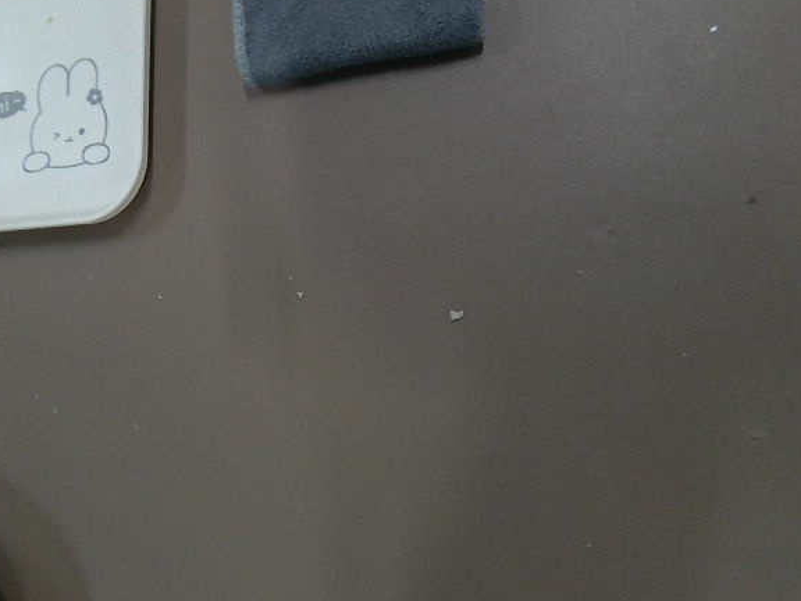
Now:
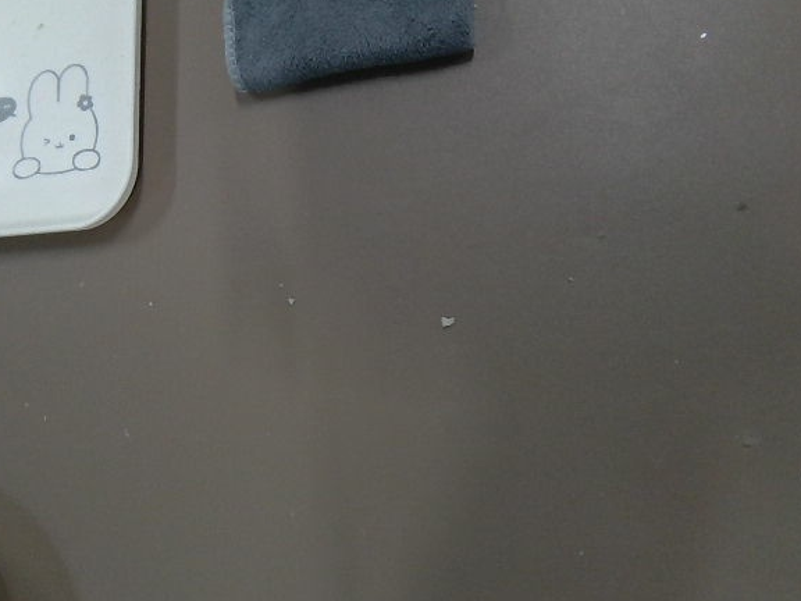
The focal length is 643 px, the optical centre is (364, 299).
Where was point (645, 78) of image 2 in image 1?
[655, 71]
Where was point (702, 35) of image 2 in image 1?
[713, 28]
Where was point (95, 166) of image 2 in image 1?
[104, 160]
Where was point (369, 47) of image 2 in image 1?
[378, 41]
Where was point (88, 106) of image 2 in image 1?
[97, 100]
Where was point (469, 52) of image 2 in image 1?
[478, 45]
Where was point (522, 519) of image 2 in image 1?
[530, 511]
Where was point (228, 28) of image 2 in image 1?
[238, 22]
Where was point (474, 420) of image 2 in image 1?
[483, 413]
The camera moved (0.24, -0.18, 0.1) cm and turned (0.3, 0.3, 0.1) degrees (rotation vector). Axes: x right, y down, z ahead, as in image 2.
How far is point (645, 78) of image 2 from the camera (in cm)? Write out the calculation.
Same point in image 1: (655, 71)
Lens distortion: small
Corrected for the turn = (655, 71) rotated by (-0.3, -0.3, -0.1) degrees = (650, 75)
Parallax in x = 650 - 645 = 5 px, too small to triangulate
Depth ≈ 27.7 cm
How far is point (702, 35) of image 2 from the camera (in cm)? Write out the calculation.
Same point in image 1: (713, 28)
Lens distortion: small
Corrected for the turn = (713, 28) rotated by (-0.3, -0.3, -0.1) degrees = (707, 32)
Parallax in x = 707 - 702 = 5 px, too small to triangulate
Depth ≈ 27.2 cm
